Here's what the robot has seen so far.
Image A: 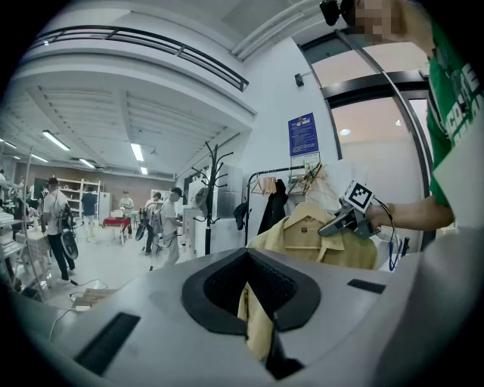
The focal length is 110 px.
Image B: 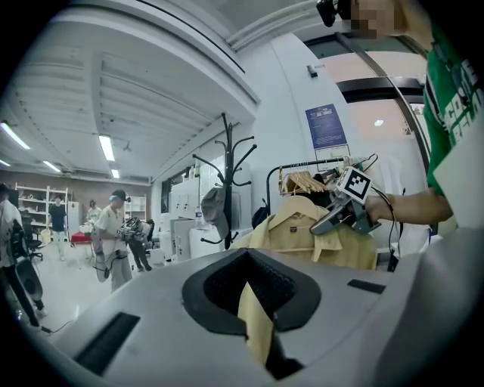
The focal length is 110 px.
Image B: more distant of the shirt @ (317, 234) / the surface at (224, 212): The surface at (224, 212)
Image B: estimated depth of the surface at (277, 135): 3.8 ft
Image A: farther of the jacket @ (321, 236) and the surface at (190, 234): The surface at (190, 234)
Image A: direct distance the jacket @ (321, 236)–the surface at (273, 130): 4.6 ft
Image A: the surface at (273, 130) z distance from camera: 4.3 ft
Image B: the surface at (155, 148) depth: 7.4 ft
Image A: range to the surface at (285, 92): 3.9 ft
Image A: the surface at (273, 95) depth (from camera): 4.4 ft
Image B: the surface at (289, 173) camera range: 2.8 ft
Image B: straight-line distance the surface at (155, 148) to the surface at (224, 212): 9.6 ft
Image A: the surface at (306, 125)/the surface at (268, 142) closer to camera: The surface at (306, 125)
